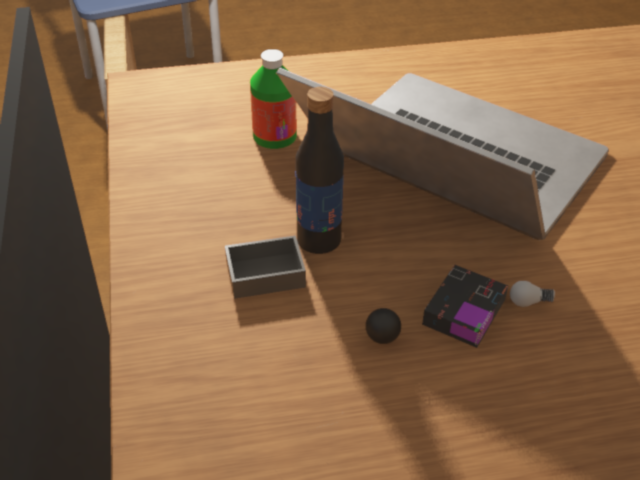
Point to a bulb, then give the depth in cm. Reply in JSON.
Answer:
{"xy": [530, 294], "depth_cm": 105.4}

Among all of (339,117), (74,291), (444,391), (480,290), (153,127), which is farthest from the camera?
(74,291)

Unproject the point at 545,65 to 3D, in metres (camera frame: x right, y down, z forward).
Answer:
(0.386, -0.299, 1.480)

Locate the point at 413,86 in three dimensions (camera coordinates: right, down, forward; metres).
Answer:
(0.152, -0.250, 1.408)

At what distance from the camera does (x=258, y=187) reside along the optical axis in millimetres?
1238

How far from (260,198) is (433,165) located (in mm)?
257

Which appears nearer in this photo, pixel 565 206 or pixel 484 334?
pixel 484 334

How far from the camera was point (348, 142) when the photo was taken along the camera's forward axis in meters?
1.220

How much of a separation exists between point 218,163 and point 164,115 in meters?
0.154

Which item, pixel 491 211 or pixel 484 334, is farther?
pixel 491 211

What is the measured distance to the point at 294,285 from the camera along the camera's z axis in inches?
42.85

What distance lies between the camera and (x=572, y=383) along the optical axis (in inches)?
38.96

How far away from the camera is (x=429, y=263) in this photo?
1129mm

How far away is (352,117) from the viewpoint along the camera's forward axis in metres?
1.107

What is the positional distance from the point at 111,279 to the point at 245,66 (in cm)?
52.3

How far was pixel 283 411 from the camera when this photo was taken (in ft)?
3.144

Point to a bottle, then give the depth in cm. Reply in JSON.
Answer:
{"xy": [319, 178], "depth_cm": 105.1}

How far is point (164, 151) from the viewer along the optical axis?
4.254 ft

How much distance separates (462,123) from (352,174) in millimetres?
206
